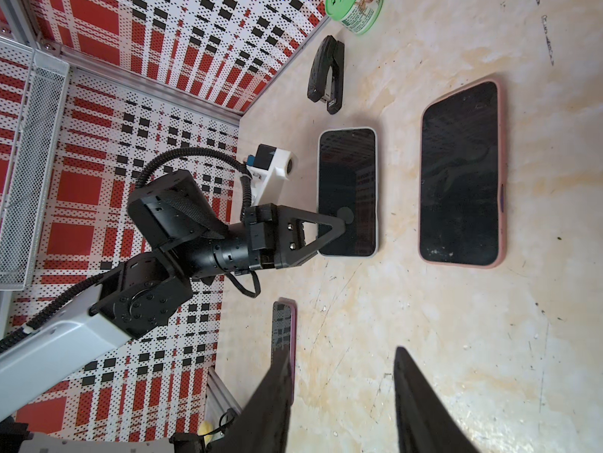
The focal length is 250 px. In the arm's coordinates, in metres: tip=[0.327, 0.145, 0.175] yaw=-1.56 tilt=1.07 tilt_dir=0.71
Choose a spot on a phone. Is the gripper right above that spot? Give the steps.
Phone: pixel (347, 172)
Where the gripper would land: (497, 328)
Offset right in the picture ≈ -0.137 m
Offset up in the picture ≈ 0.168 m
Picture right, in the arm's axes = (cos(yaw), sin(yaw)) = (cos(-1.56), sin(-1.56)) = (0.011, -1.000)
Picture up, in the arm's axes = (-sin(yaw), cos(yaw)) = (1.000, 0.011)
Move = offset right * picture right + offset up * picture up = -0.137 * (0.011, -1.000) + 0.168 * (1.000, 0.011) = (0.166, 0.139) m
Target = tip + move = (0.327, 0.145) + (0.166, 0.139) = (0.493, 0.284) m
Distance to move = sqrt(0.166^2 + 0.139^2) = 0.217 m
Lined up (within 0.02 m)? 0.217 >= 0.02, so no
